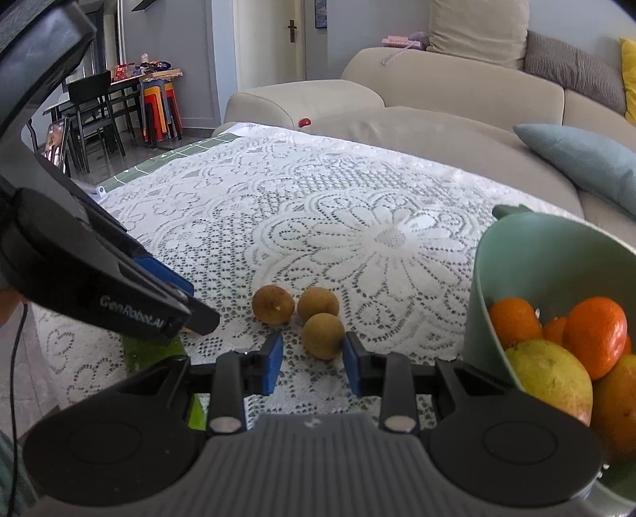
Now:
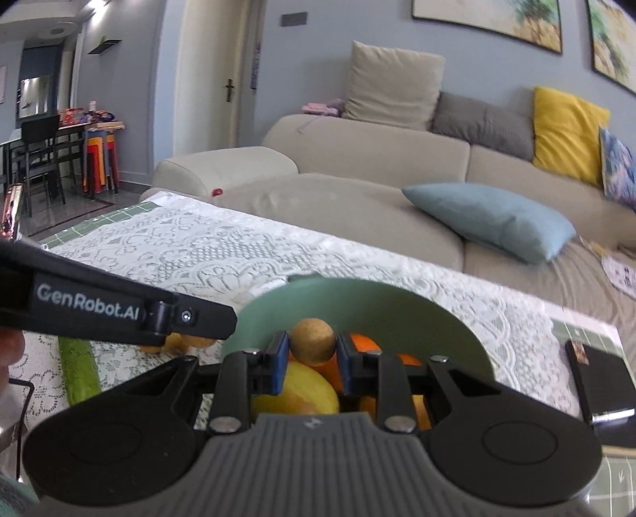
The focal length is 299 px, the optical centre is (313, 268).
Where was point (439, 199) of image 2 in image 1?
[554, 141]
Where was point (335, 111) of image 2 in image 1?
[419, 45]
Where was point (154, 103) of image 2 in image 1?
[213, 46]
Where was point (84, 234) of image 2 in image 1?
[150, 172]
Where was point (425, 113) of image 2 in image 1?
[515, 50]
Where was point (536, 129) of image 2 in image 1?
[626, 82]
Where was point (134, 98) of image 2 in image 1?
[189, 44]
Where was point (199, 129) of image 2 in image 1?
[264, 70]
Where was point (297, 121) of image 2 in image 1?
[379, 53]
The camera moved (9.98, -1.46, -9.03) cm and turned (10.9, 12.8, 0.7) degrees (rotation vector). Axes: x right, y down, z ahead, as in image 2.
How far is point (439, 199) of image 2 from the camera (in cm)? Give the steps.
In image 1: (554, 141)
Lens distortion: too large to triangulate
Estimated depth ≈ 71.9 cm
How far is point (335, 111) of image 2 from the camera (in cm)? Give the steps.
In image 1: (419, 45)
Lens distortion: too large to triangulate
Estimated depth ≈ 133.1 cm
